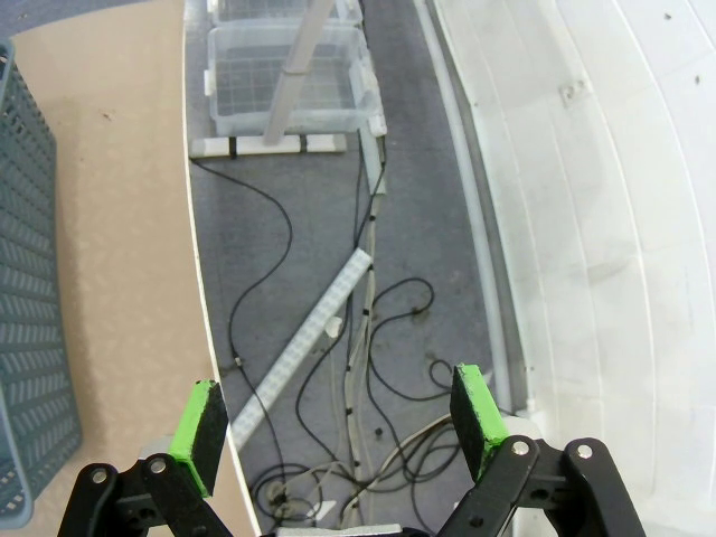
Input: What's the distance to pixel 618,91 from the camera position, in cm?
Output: 82.4
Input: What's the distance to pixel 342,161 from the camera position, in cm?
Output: 131.7
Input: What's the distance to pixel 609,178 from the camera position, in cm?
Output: 92.0
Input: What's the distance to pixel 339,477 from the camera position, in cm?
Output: 116.5
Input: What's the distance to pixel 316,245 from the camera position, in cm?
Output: 125.0
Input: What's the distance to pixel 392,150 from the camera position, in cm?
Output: 137.9
